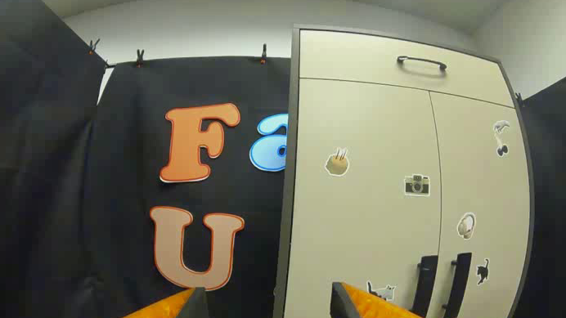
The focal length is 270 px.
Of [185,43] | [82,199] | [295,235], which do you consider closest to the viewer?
[295,235]

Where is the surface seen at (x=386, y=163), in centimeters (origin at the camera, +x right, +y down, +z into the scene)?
(17.5, 0.8, 41.8)

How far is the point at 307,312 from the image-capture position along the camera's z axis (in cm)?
35.8

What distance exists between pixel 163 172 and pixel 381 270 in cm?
78.2

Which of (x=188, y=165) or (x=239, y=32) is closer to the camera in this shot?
(x=188, y=165)

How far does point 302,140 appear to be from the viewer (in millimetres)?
437

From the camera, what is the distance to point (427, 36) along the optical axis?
5.233ft

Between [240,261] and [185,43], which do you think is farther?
[185,43]

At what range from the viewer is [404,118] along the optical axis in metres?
0.440

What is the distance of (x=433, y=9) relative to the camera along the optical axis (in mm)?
1503

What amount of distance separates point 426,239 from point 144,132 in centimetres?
96.0

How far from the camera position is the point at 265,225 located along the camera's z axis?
0.830 m

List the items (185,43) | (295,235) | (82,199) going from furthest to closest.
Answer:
(185,43), (82,199), (295,235)

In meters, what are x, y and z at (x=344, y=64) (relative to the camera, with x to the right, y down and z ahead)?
(0.125, -0.212, 0.481)

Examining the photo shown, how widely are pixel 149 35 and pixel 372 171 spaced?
1.876m

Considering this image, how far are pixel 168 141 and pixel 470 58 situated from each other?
1005 millimetres

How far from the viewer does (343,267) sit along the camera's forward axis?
1.233ft

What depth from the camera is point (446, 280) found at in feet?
1.160

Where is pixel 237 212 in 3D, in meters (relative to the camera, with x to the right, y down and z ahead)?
(-0.149, 0.200, 0.838)

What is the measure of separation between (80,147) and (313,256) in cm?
85.5

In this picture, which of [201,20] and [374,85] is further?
[201,20]

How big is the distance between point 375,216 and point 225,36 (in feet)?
5.312

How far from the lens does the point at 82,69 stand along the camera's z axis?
696mm
